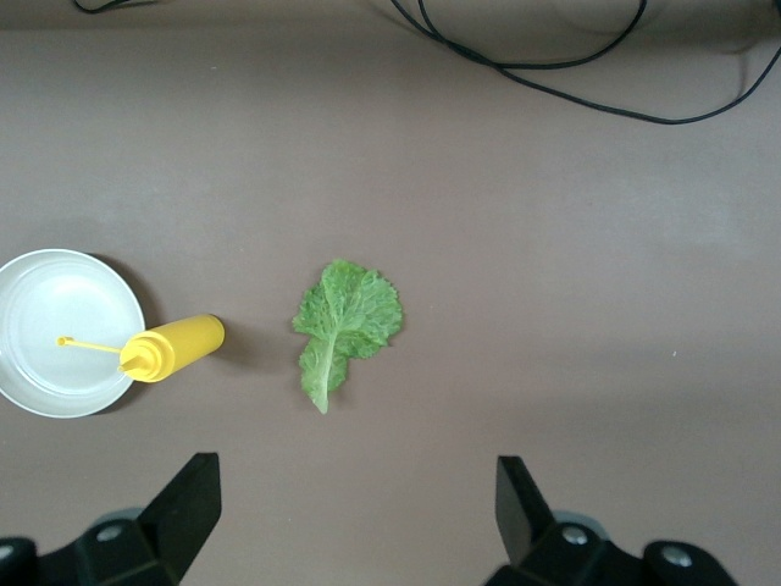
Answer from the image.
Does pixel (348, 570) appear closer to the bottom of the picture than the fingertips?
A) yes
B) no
A) yes
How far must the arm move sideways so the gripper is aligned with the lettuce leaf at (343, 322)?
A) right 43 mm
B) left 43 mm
B) left 43 mm
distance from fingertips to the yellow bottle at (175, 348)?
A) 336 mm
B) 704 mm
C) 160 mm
A) 336 mm
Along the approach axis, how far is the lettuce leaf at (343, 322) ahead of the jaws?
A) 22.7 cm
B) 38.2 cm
B) 38.2 cm
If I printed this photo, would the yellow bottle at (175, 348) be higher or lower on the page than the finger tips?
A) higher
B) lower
A) higher
